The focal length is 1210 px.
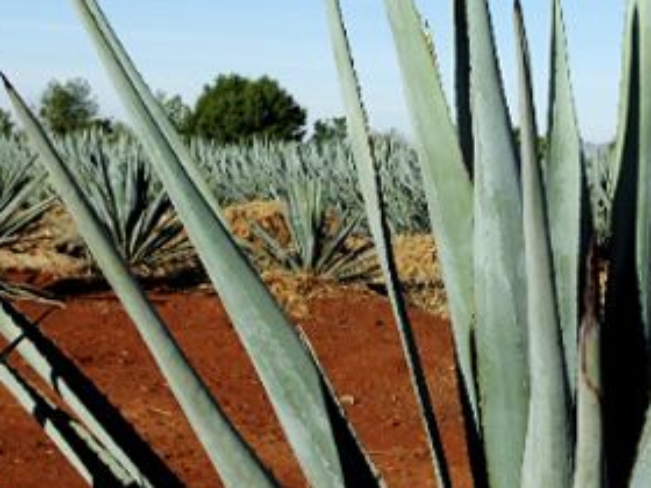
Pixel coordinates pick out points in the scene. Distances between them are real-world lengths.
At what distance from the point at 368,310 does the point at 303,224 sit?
963 millimetres

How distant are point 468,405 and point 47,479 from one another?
345cm

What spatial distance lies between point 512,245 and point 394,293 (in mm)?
271

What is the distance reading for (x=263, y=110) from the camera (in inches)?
1967

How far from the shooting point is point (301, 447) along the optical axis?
135 cm

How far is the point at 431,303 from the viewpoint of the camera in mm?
10600

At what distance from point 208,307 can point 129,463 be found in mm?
7766

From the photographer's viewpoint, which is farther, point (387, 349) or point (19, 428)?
point (387, 349)

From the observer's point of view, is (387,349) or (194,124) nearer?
(387,349)

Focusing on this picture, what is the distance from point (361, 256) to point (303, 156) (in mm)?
7577

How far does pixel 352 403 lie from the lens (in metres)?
6.86

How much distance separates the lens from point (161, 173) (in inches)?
50.3

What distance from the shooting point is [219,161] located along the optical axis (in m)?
18.5

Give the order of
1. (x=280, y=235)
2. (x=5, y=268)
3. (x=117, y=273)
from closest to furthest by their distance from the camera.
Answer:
1. (x=117, y=273)
2. (x=5, y=268)
3. (x=280, y=235)

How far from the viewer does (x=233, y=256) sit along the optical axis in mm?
1250

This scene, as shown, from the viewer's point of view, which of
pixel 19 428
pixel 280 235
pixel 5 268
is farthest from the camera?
pixel 280 235

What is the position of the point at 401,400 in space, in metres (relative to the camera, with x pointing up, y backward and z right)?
(-0.90, -6.97, 0.44)

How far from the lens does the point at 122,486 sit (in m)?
1.39

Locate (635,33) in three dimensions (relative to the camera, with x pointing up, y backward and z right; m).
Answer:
(0.25, -1.40, 0.36)

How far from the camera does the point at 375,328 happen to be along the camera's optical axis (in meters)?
9.04

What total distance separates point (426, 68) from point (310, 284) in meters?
8.72

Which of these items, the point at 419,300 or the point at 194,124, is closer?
the point at 419,300

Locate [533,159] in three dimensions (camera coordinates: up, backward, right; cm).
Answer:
(7, -101, 18)
